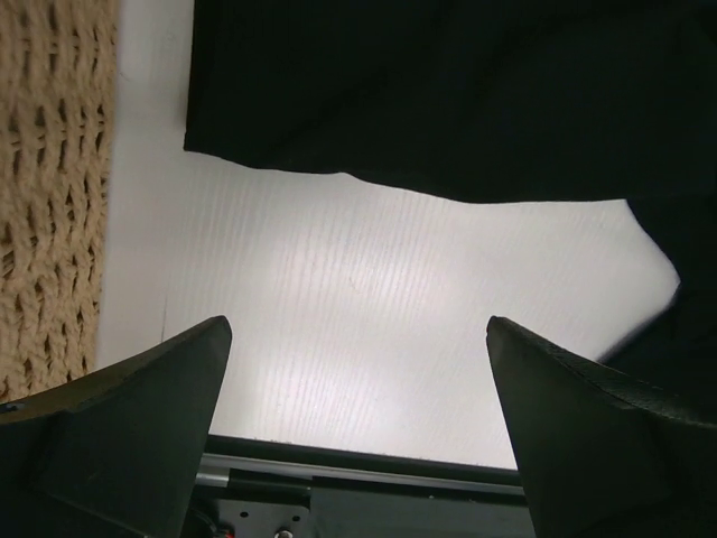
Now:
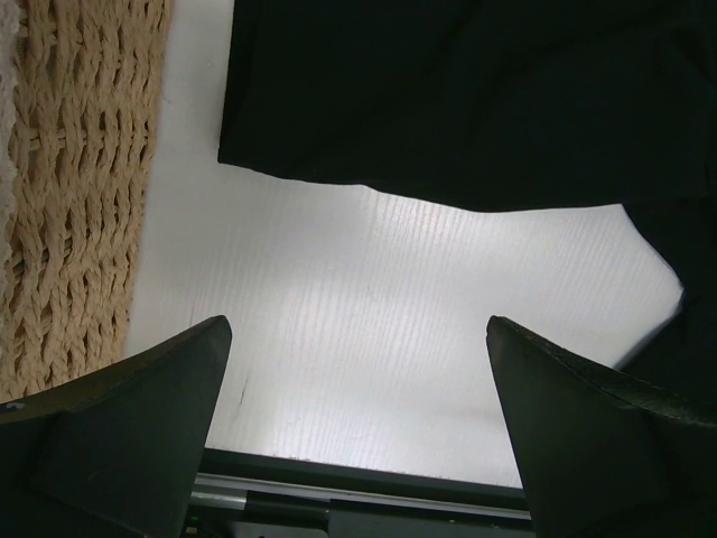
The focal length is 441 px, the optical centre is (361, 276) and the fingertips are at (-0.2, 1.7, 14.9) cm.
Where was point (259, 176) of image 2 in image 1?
[230, 164]
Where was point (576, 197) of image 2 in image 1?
[575, 191]
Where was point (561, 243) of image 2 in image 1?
[556, 234]
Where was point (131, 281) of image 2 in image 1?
[98, 274]
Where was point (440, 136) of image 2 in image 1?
[431, 121]
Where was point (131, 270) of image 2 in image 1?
[96, 263]
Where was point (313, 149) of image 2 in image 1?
[288, 136]
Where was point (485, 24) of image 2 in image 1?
out of view
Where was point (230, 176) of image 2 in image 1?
[199, 163]
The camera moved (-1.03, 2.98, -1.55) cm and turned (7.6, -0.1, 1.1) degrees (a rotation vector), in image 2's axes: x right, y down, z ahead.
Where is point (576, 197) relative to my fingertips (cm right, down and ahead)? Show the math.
Same point in image 1: (575, 191)
Lens distortion: small
With the camera's turn undone = (575, 191) rotated by (-7.6, 0.1, -1.1) degrees = (571, 246)
Shift in y = 246 - 197 = 49 px
Pixels from centre = 246 - 276 = -30 px
Depth = (focal length × move down - pixels from centre × move ahead) / shift = (441 × 2.98 - (-30) × (-1.55)) / 49 = (1314.18 - 46.5) / 49 = 1267.68 / 49 = 25.9 cm
Right of the camera = (x - centre x) × depth / focal length = (576 - 361) × 25.9 / 441 = 12.6 cm
Down from the camera = (y - centre y) × depth / focal length = (197 - 276) × 25.9 / 441 = -4.6 cm
From the fingertips = (right, down, depth) - fingertips = (12.6, -4.6, 25.9) - (-0.2, 1.7, 14.9) = (12.8, -6.3, 11.0) cm
Would closing now pinch that exact spot? no
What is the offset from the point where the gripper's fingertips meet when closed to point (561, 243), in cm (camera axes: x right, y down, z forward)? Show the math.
Same point in image 1: (556, 234)
Lens distortion: small
With the camera's turn undone = (556, 234) rotated by (-7.6, 0.1, -1.1) degrees = (556, 289)
Shift in y = 289 - 243 = 46 px
Pixels from centre = 289 - 276 = 13 px
Depth = (focal length × move down - pixels from centre × move ahead) / shift = (441 × 2.98 - 13 × (-1.55)) / 46 = (1314.18 - (-20.15)) / 46 = 1334.33 / 46 = 29.0 cm
Right of the camera = (x - centre x) × depth / focal length = (561 - 361) × 29.0 / 441 = 13.2 cm
Down from the camera = (y - centre y) × depth / focal length = (243 - 276) × 29.0 / 441 = -2.2 cm
From the fingertips = (right, down, depth) - fingertips = (13.2, -2.2, 29.0) - (-0.2, 1.7, 14.9) = (13.4, -3.9, 14.1) cm
Would closing now pinch that exact spot? no
